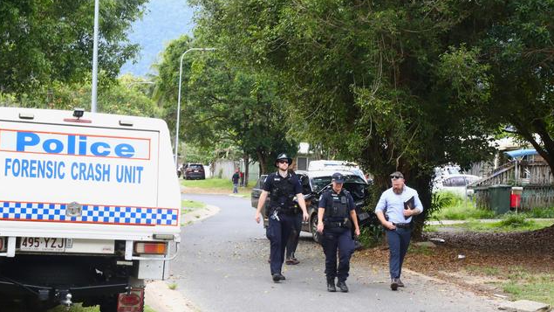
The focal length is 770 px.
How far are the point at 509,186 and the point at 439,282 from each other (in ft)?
54.7

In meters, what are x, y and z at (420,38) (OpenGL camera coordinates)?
(2.49, 2.02, -13.38)

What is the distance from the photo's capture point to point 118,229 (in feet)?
24.0

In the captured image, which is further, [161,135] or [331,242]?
[331,242]

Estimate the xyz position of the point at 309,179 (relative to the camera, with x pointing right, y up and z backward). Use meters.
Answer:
(0.75, -0.55, -18.08)

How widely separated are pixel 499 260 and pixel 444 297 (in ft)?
16.1

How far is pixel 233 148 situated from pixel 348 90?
52.6 meters

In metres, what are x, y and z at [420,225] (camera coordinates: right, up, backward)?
(2.94, -1.44, -15.92)

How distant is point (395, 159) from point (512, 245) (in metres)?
4.53

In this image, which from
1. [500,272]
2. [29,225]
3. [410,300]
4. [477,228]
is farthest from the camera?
[477,228]

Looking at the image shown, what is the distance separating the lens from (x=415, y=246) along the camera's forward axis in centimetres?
1544

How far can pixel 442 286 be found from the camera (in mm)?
11355

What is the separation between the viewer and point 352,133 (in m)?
14.6

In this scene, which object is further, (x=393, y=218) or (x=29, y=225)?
(x=393, y=218)

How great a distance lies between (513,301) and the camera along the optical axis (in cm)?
998

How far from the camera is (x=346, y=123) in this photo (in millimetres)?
15153

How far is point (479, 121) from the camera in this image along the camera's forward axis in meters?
15.7

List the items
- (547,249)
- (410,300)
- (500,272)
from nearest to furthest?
1. (410,300)
2. (500,272)
3. (547,249)

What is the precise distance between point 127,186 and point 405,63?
26.3 feet

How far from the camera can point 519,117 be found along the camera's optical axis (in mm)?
18393

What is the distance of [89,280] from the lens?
7.61 m

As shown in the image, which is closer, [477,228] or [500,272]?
[500,272]

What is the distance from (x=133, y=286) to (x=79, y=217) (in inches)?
37.0
